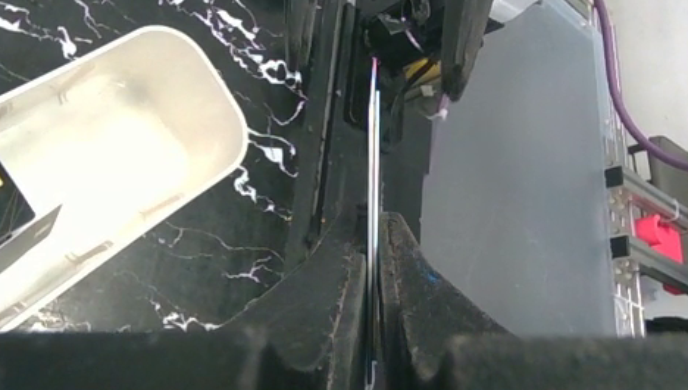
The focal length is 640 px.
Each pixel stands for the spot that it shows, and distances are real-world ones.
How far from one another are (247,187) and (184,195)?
10.4 centimetres

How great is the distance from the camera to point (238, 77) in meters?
0.526

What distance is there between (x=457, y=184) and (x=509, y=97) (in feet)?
0.590

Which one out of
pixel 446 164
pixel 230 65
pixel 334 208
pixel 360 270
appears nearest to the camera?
pixel 360 270

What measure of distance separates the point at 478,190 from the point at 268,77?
28.6 centimetres

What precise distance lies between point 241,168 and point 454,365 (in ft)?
1.573

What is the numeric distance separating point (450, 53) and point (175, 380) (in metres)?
0.141

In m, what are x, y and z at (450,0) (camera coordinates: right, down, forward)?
(0.029, -0.052, 0.167)

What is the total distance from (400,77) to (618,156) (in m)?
0.482

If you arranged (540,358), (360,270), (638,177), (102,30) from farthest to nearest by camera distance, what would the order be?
(638,177) → (102,30) → (360,270) → (540,358)

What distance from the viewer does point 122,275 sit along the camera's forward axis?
1.410ft

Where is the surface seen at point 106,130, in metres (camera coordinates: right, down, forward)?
(-0.161, -0.045, 0.440)

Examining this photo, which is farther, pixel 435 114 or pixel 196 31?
pixel 435 114

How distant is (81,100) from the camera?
1.413 feet

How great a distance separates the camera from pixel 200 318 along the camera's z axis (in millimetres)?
459

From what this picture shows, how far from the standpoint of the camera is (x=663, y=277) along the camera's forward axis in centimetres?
94.0

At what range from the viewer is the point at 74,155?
0.422 meters

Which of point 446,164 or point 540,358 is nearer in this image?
point 540,358

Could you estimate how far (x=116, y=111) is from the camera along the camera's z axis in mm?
446

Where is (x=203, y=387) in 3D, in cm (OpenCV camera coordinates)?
(-0.7, 1.0, 3.3)

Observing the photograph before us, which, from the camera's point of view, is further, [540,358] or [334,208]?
[334,208]

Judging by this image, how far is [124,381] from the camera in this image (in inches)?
1.32

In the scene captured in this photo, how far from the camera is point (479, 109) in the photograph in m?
0.747
